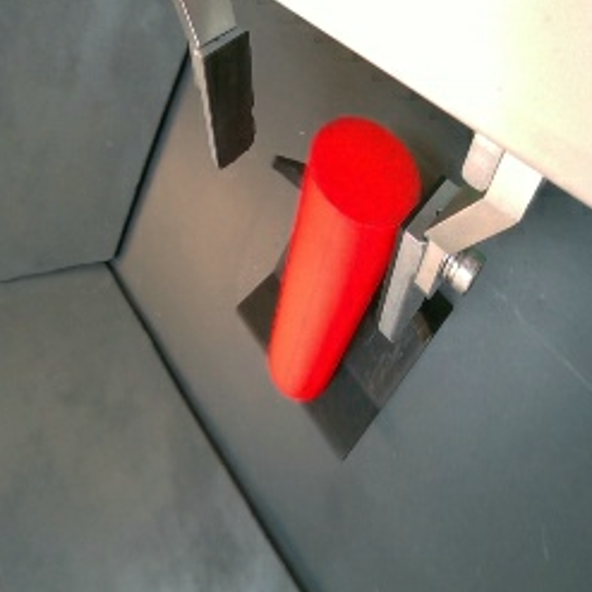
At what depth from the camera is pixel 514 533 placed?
0.25 meters

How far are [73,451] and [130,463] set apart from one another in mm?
59

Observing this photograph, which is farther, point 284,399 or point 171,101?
point 171,101

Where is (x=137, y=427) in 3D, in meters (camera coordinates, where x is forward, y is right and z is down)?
(0.370, -0.158, 0.099)

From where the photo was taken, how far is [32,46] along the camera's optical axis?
32.6 cm

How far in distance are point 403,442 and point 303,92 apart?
0.22m

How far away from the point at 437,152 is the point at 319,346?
129 millimetres

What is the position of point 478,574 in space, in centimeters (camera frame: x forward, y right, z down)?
(26.1, 12.7, 14.5)

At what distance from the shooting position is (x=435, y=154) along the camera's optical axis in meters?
0.25

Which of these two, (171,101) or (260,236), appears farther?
(171,101)

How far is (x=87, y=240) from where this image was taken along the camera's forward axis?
1.344 feet

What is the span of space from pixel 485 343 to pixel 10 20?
16.93 inches

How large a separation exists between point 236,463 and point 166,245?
180mm

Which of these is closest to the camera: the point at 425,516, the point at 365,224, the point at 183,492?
the point at 365,224

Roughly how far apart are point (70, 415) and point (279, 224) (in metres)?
0.26

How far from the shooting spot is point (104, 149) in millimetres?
369

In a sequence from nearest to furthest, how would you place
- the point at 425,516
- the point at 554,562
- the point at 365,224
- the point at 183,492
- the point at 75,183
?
the point at 365,224 → the point at 554,562 → the point at 425,516 → the point at 183,492 → the point at 75,183

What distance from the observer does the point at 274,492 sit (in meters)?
0.34

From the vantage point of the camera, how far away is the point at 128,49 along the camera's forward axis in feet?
1.10

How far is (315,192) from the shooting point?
6.04 inches

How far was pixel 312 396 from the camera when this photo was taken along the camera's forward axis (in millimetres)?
269

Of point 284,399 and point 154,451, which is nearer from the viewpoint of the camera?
point 284,399

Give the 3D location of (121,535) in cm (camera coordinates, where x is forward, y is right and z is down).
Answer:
(33.7, -16.0, 16.5)
